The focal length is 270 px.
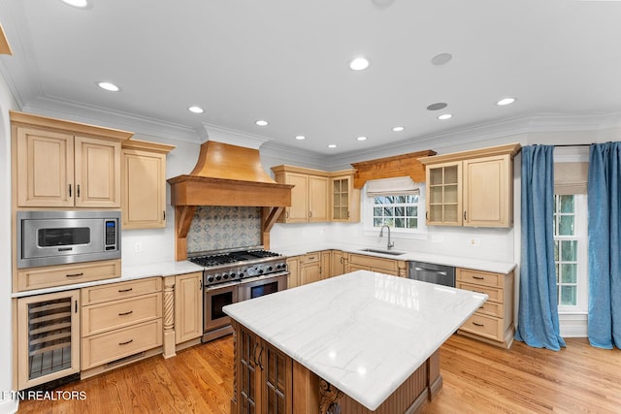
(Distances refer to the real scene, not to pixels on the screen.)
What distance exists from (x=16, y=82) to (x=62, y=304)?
73.1 inches

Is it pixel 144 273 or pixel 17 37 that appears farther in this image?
pixel 144 273

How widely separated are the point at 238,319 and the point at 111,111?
2.75 meters

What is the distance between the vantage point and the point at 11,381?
206 centimetres

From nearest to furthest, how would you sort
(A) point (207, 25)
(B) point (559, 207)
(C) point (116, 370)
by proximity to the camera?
(A) point (207, 25) < (C) point (116, 370) < (B) point (559, 207)

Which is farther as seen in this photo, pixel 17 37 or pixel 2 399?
pixel 2 399

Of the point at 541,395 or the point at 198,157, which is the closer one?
the point at 541,395

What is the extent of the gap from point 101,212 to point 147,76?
4.37 feet

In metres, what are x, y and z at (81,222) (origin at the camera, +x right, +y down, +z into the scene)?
(-2.05, 0.14, 2.41)

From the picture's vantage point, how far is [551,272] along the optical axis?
3018 millimetres

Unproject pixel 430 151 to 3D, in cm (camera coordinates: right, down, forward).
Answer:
(172, -79, 387)

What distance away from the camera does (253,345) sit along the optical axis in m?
1.64

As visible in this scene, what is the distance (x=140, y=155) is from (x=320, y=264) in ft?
9.85

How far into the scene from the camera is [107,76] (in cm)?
216

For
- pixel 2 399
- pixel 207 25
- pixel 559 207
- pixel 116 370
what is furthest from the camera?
pixel 559 207

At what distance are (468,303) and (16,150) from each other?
140 inches

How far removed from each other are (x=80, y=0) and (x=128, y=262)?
8.49 ft

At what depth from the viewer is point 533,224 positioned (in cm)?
307

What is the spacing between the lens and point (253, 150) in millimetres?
3889

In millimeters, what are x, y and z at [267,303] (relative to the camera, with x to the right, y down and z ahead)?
(-291, 654, 1815)

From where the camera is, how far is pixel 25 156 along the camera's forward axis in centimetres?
217

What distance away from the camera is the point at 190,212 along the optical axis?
129 inches

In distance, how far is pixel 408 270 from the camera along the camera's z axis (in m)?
3.65
